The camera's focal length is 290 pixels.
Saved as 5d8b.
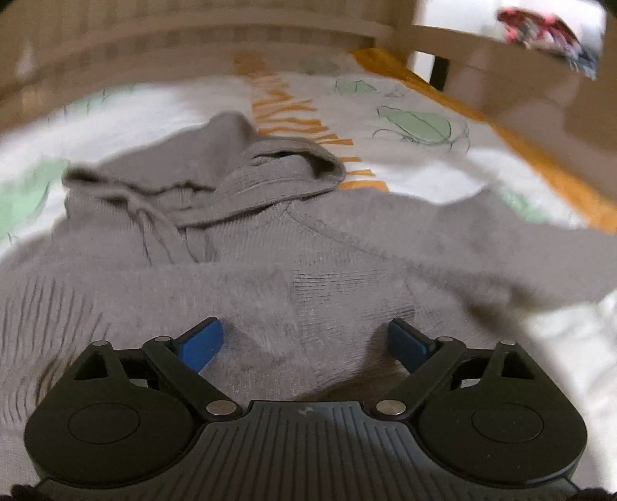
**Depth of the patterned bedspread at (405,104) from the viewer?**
About 49.0 cm

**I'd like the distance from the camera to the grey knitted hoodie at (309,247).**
About 18.6 cm

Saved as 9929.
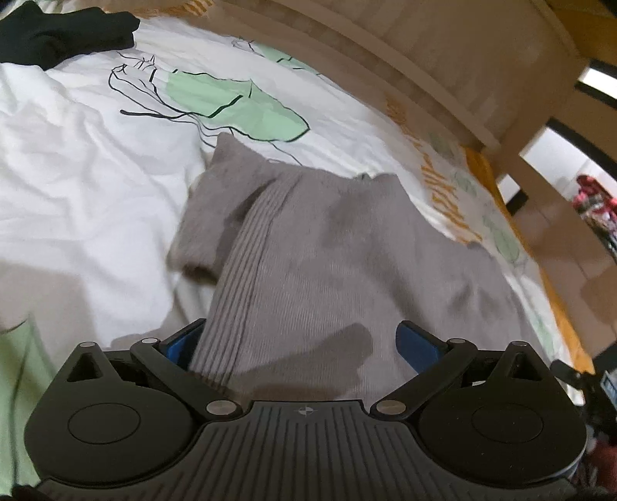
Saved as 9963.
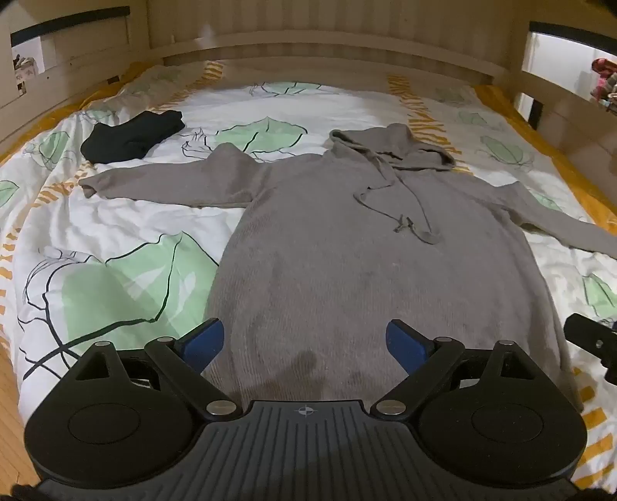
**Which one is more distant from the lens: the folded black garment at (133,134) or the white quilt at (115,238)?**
The folded black garment

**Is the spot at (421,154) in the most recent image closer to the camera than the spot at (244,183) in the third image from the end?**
No

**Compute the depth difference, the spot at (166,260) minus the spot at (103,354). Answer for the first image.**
About 9.0 cm

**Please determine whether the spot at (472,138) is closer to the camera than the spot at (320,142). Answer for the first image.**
No

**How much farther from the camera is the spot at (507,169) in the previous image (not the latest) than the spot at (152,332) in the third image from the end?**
86.3 cm

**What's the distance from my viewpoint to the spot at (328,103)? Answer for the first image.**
About 44.8 cm

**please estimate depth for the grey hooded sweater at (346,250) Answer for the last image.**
About 33.7 cm

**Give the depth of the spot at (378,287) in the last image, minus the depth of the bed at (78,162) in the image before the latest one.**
15.6 cm

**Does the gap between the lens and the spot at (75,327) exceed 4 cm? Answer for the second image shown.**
Yes

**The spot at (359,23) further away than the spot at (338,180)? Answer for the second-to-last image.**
Yes

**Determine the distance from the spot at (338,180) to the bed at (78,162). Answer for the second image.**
About 19.5 cm

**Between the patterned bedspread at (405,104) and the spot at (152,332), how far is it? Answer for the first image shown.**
About 57.3 cm

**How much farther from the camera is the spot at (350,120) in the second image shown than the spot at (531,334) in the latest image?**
29.8 cm

